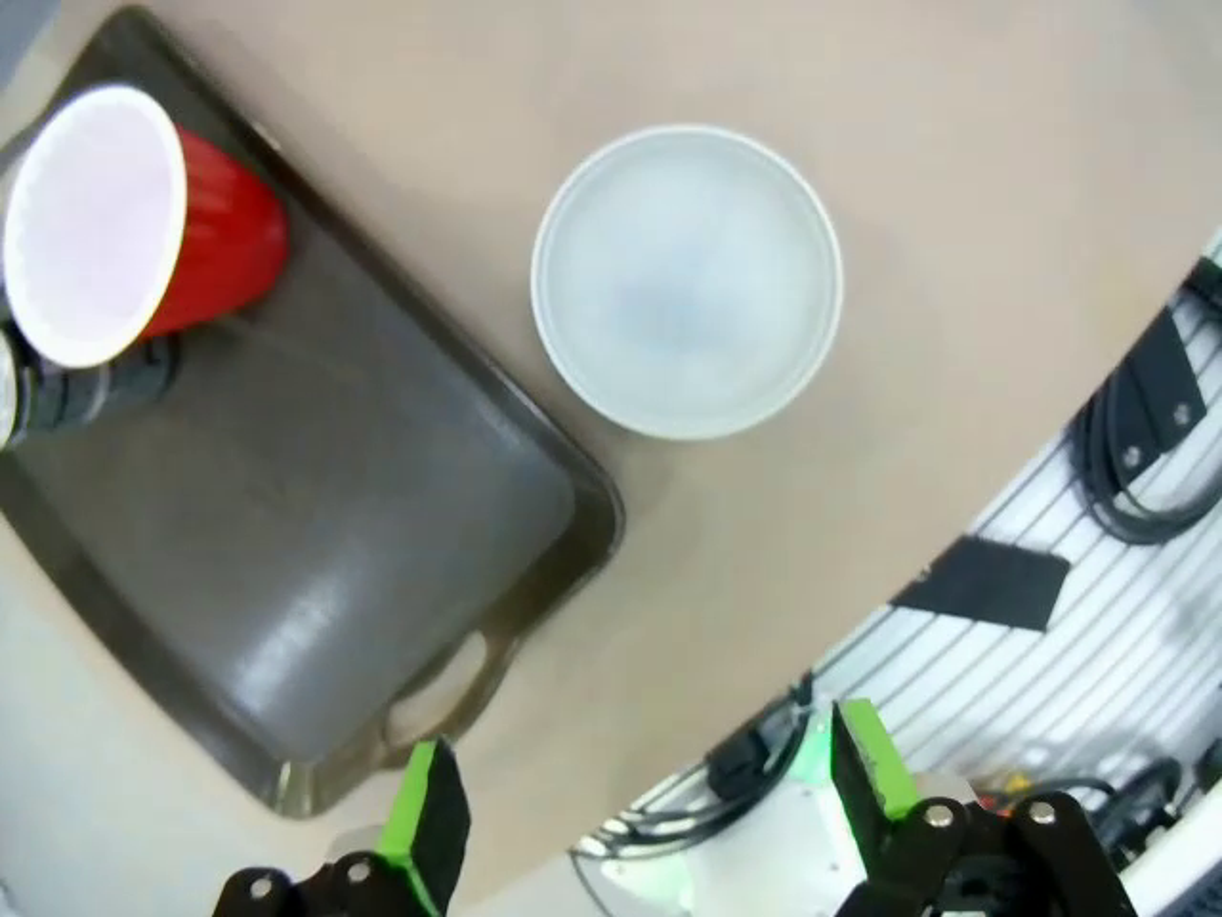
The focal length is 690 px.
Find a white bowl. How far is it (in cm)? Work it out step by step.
Pixel: (686, 281)
Edges: (529, 283), (842, 283)
Size in the image = 842 - 529 = 313 px
Actual size ~ 12.1 cm
Depth = focal length * actual size / size in the image = 690 * 12.1 / 313 = 26.7 cm
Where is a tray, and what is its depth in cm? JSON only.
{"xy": [289, 575], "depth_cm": 32.0}
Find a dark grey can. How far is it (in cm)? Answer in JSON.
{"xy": [67, 392], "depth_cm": 21.0}
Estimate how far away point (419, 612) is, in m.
0.33
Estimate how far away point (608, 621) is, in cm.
32.9
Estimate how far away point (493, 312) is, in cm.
28.6
